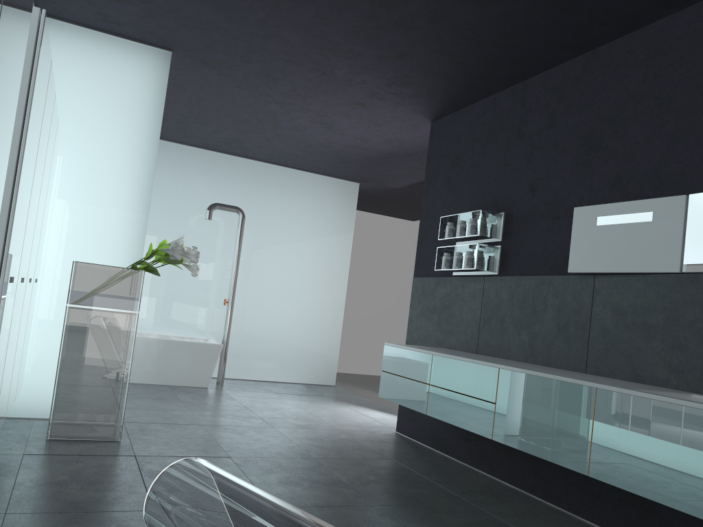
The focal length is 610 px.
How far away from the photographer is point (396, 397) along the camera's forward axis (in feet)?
19.3

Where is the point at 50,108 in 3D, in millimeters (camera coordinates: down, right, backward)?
(-1074, -1923, -3888)

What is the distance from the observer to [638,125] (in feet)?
15.1

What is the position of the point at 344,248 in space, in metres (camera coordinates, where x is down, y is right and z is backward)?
(-0.53, -0.13, -11.19)

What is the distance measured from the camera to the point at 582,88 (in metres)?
5.20

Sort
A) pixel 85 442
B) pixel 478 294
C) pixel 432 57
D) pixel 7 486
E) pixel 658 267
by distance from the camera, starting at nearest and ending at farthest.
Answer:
1. pixel 7 486
2. pixel 658 267
3. pixel 85 442
4. pixel 432 57
5. pixel 478 294

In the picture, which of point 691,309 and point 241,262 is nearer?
point 691,309

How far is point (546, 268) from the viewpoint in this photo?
530cm

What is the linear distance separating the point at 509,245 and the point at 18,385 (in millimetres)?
4382

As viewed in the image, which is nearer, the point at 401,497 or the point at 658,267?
the point at 658,267

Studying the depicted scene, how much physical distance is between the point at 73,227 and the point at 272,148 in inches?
171

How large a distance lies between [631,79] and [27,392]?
5886 millimetres

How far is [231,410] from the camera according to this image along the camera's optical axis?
7.41 meters

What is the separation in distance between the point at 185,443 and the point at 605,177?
4225 millimetres

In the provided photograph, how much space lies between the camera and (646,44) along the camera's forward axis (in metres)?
4.64

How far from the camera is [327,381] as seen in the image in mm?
11039

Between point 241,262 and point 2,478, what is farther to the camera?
point 241,262

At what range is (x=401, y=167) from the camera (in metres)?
9.87

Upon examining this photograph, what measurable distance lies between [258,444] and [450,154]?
3814mm

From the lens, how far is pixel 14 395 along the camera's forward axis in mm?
4429

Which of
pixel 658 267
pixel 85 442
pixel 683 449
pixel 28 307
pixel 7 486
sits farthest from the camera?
pixel 85 442

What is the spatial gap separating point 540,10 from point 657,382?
9.39 ft

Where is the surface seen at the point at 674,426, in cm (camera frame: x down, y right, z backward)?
(79, 170, -319)
